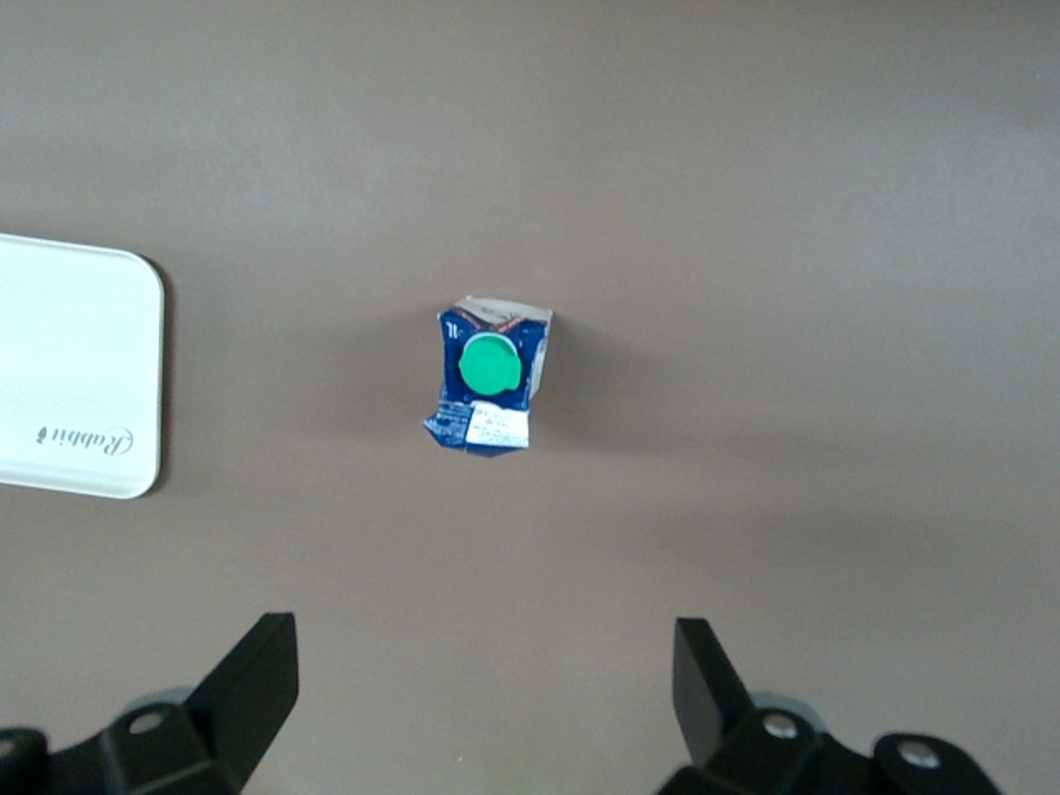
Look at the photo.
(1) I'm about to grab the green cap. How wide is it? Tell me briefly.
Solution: About 0.033 m, judging by the image.
